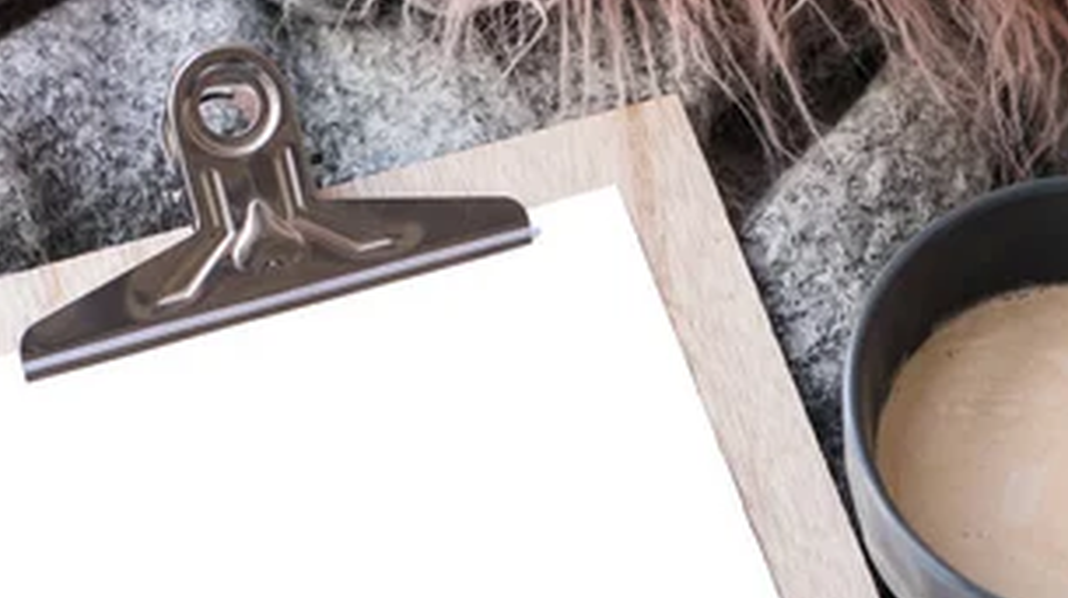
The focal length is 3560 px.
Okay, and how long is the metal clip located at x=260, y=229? about 0.104 metres
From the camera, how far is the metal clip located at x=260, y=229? about 0.722 metres
